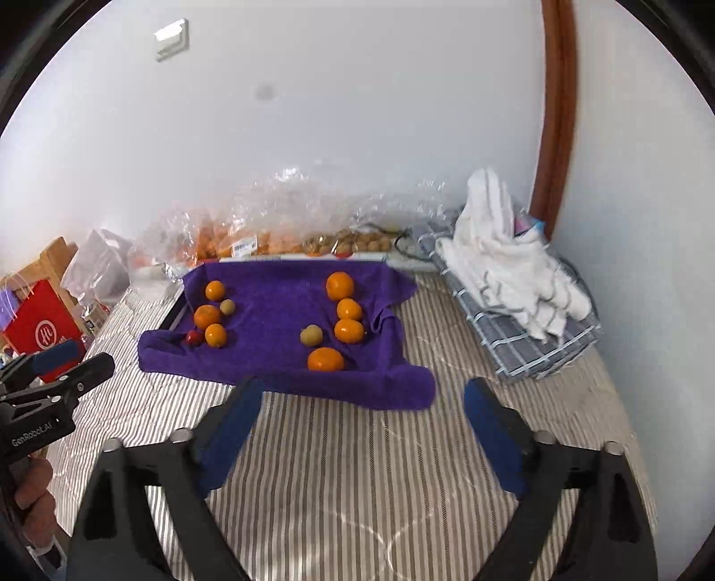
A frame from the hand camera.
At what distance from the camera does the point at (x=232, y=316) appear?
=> 38.0 centimetres
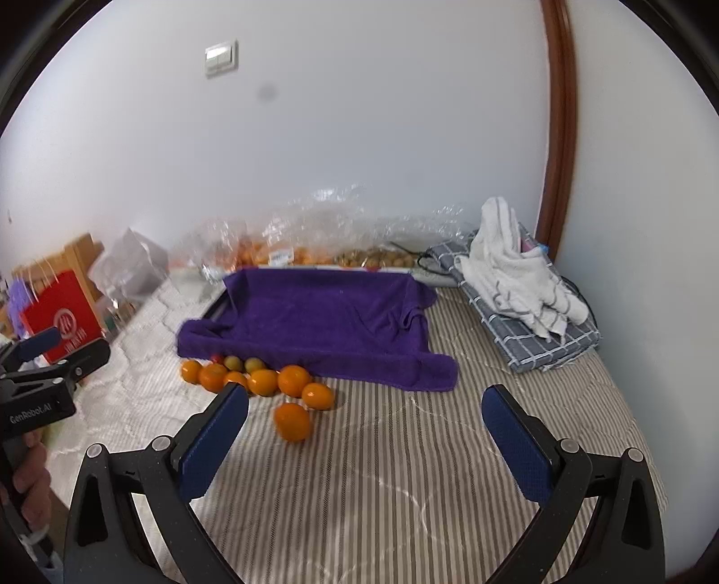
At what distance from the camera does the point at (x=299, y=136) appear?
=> 51.1 centimetres
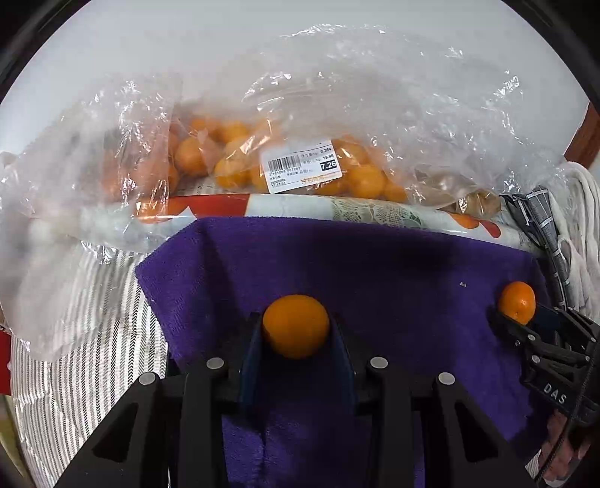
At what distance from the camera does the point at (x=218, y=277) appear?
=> 11.7 centimetres
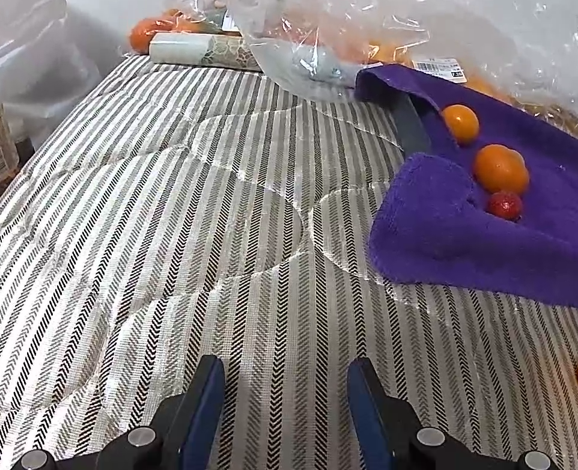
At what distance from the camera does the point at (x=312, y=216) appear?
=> 18.7 centimetres
